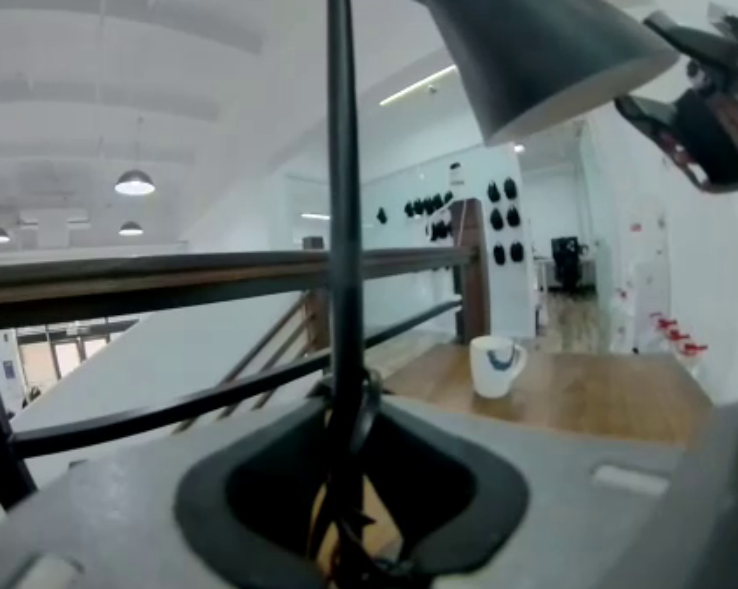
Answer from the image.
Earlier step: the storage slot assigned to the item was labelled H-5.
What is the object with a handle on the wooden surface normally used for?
Holding drinks
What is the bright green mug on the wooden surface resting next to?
The mug on the wooden surface is white, not bright green.
Estimate the camera's range to the white mug at (x=494, y=365). Use m. Leave out the unit.
0.48
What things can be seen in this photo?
A mug, wooden surface, railing, hanging lamps, dark items on a wall, and a dark pole
Depth check: which is nearer the camera, the point at (x=341, y=176) or pixel (x=477, y=281)?
point at (x=341, y=176)
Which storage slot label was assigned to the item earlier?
H-5
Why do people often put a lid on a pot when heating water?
A lid keeps heat in, so the water boils faster.
